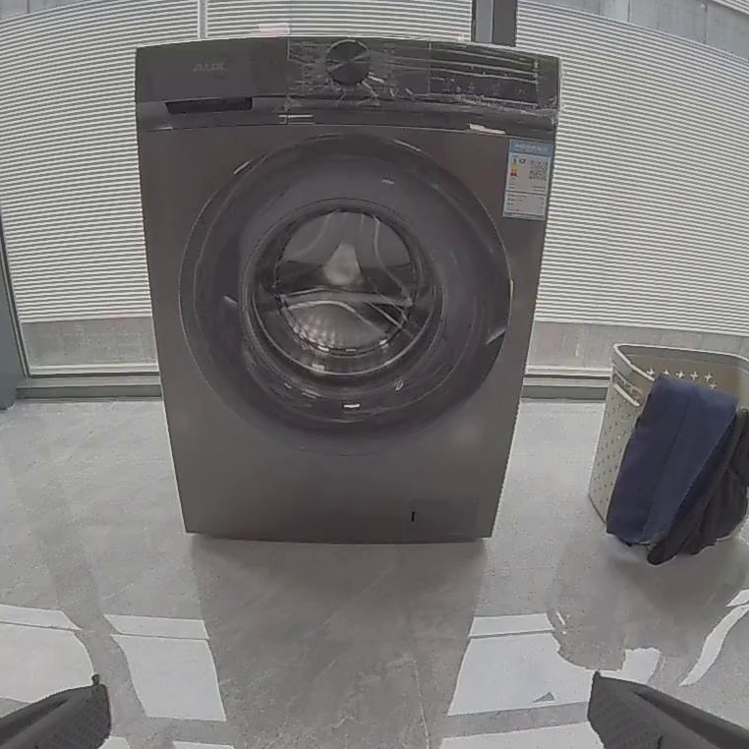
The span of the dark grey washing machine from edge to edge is 22.9 inches.
